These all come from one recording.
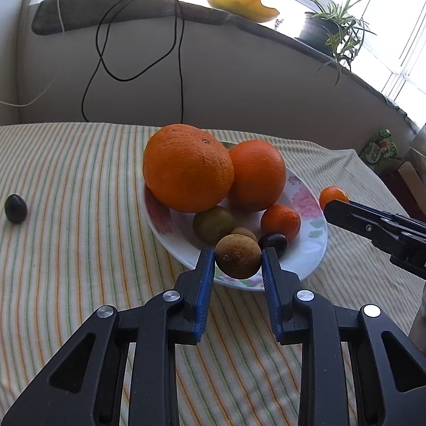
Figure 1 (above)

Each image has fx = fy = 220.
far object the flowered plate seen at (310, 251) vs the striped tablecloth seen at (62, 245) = flowered plate
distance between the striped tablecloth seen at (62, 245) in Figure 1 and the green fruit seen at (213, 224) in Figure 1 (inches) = 5.0
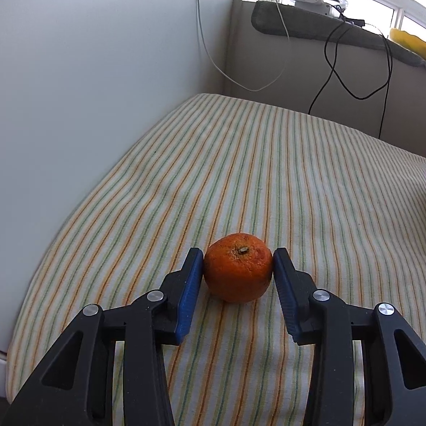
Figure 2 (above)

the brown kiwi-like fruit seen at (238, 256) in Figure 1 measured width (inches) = 0.9
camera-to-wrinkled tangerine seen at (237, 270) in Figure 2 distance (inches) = 3.9
